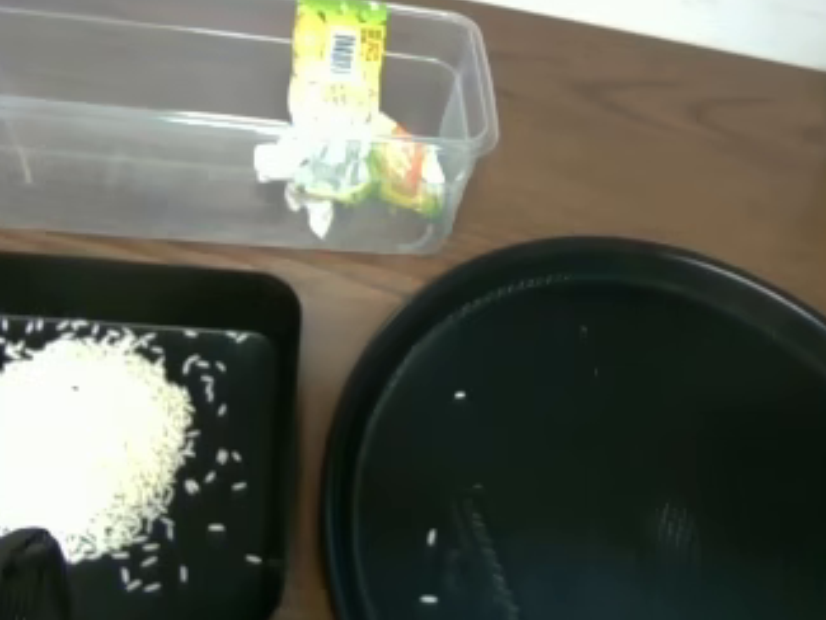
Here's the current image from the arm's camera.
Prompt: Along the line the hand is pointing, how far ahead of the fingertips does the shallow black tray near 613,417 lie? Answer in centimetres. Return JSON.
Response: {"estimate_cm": 30.5}

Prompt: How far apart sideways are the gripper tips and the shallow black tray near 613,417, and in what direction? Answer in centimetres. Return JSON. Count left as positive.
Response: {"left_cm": -8.6}

